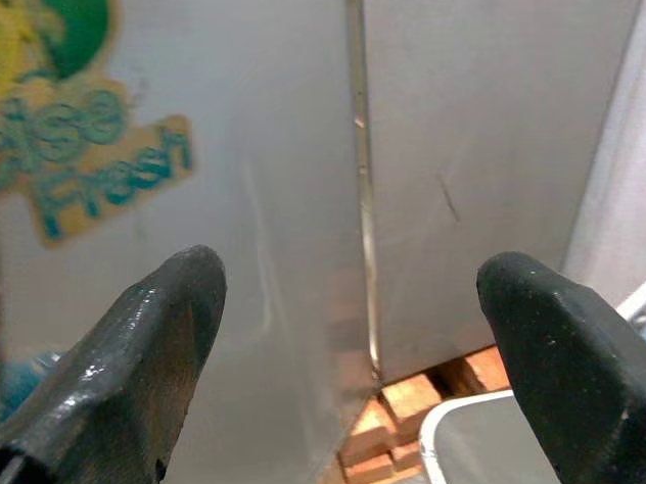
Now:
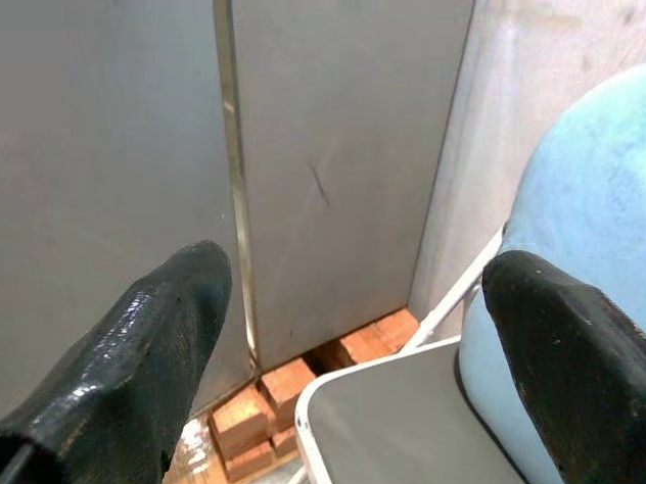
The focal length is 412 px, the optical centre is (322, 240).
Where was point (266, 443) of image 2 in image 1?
[385, 456]
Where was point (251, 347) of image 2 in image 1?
[374, 360]
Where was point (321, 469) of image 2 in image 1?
out of view
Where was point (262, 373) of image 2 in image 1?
[383, 385]
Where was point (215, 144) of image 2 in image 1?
[344, 163]
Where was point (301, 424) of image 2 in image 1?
[425, 450]
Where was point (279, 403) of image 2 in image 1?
[400, 418]
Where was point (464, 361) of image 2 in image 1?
hidden
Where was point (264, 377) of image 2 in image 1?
[384, 389]
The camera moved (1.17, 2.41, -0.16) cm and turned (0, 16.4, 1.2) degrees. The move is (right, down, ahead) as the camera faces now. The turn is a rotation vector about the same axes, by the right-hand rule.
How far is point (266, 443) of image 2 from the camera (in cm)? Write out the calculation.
In image 1: (385, 456)
Lens distortion: small
Corrected for the turn = (385, 456) rotated by (0, -16.4, -1.2) degrees = (271, 455)
Disparity in y = 455 - 443 = 12 px
Pixels from centre = 455 - 240 = 215 px
Depth = (focal length × move down - pixels from centre × move ahead) / disparity = (412 × 2.41 - 215 × (-0.16)) / 12 = (992.92 - (-34.4)) / 12 = 1027.32 / 12 = 85.6 cm
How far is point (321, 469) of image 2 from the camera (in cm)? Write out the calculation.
In image 1: out of view, so can't triangulate
Estimated depth ≈ 47.5 cm
